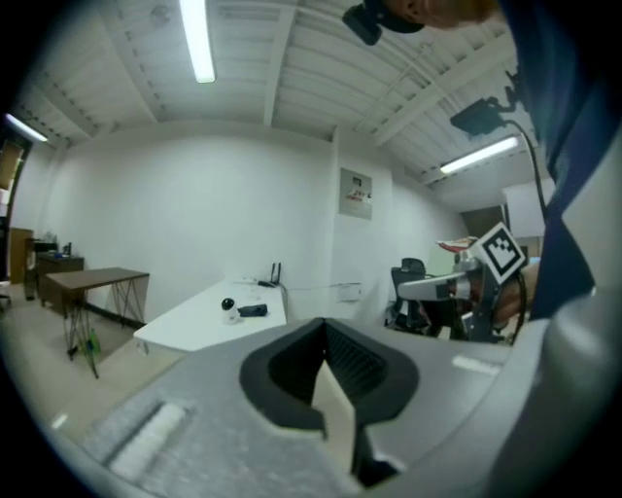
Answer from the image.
Determine whether the cloth @ (253, 309) is positioned at a distance of less than 0.9 ft from the camera.
No
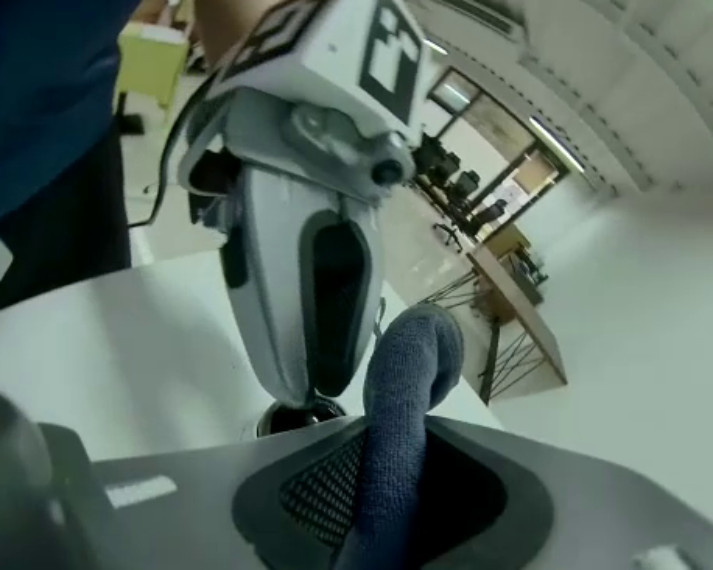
Determine whether the point at (417, 489) is positioned at a distance of less than 0.5 ft from the camera.
Yes
